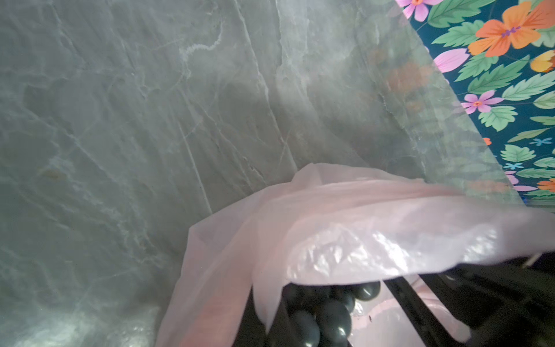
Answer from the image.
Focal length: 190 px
Is the distance from the camera to the spot at (x=81, y=151) smaller than the distance from the camera to the spot at (x=487, y=68)?
[a] Yes [b] No
Answer:
a
Find the depth of the spot at (x=412, y=40).
[a] 507 mm [b] 279 mm
Answer:
b
How far into the scene is the spot at (x=494, y=83), counting from the camera?
[a] 236 mm [b] 501 mm [c] 730 mm [d] 344 mm
Answer:
d
Verify: the spot at (x=128, y=238) has smaller depth from the camera than the spot at (x=440, y=98).
[a] Yes [b] No
Answer:
a
From this vantage point, how far off is the spot at (x=226, y=18)?
[a] 80 mm [b] 251 mm [c] 142 mm
Answer:
c
How far off is the spot at (x=81, y=151) from the spot at (x=487, y=68)?
[a] 543 mm [b] 94 mm [c] 302 mm [d] 168 mm
Answer:
a
I want to know how far the spot at (x=226, y=18) is from the spot at (x=440, y=98).
[a] 354 mm [b] 208 mm
Answer:
a
